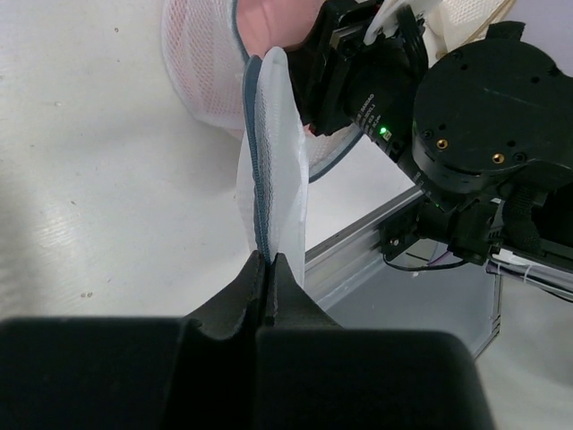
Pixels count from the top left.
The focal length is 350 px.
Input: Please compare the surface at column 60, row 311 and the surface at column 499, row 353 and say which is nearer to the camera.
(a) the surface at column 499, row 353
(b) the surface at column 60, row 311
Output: b
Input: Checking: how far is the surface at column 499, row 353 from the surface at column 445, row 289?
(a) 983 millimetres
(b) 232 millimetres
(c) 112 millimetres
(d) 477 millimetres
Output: d
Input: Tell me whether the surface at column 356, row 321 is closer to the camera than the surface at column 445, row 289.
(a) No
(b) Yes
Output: b
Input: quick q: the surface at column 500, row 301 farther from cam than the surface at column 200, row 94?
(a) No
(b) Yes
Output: b
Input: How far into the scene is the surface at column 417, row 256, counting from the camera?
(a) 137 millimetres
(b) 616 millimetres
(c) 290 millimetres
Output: b
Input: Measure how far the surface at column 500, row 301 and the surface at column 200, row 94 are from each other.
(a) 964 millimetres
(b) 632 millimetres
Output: a
